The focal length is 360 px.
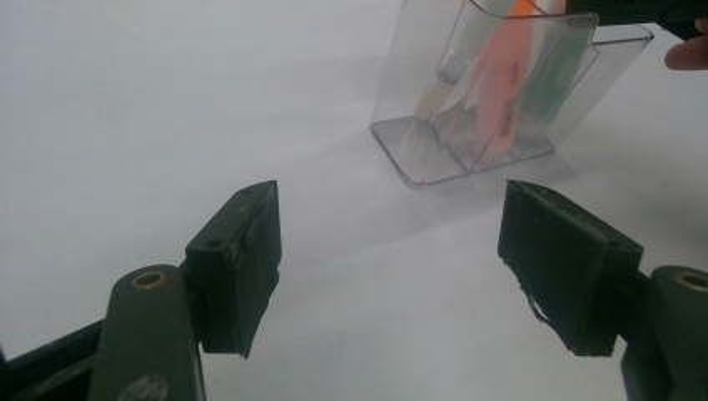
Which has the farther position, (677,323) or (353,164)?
(353,164)

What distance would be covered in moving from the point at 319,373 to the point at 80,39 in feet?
0.883

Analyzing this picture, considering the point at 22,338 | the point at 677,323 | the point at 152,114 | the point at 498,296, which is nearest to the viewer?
the point at 677,323

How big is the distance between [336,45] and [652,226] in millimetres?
258

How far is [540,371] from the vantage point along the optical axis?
15.7cm

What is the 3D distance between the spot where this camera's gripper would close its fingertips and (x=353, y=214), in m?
0.082

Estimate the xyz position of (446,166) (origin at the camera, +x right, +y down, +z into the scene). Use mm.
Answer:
(52, -19, 204)

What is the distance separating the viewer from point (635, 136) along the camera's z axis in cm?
29.1

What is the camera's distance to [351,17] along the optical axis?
331 millimetres

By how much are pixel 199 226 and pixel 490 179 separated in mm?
171

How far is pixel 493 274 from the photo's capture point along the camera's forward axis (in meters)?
0.184

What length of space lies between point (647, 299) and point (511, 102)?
13.6 cm

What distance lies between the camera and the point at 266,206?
9.0cm

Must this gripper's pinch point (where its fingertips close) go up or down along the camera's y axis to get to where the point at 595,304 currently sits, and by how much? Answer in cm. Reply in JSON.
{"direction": "down", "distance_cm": 1.9}

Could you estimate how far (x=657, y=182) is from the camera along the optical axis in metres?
0.257

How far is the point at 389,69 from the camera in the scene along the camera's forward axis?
0.201m

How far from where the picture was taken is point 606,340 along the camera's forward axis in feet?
0.242

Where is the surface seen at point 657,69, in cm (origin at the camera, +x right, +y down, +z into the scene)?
(32.0, -13.9, 38.0)

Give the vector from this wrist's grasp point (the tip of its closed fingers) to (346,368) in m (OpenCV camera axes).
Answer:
(-0.013, 0.065, 0.033)

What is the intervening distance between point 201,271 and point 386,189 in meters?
0.148

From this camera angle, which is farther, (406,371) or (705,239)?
(705,239)

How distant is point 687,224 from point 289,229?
254mm

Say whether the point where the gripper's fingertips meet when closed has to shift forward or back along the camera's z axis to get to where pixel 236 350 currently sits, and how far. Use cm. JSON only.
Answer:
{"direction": "back", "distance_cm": 3.7}

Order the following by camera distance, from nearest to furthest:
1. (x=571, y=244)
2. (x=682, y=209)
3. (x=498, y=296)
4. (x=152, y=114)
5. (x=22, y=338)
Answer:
1. (x=571, y=244)
2. (x=22, y=338)
3. (x=498, y=296)
4. (x=152, y=114)
5. (x=682, y=209)

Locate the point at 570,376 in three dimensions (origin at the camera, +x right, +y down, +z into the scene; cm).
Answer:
(9.5, 7.7, 15.8)

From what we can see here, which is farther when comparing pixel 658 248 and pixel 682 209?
pixel 682 209

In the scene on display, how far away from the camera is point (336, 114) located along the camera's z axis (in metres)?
0.242
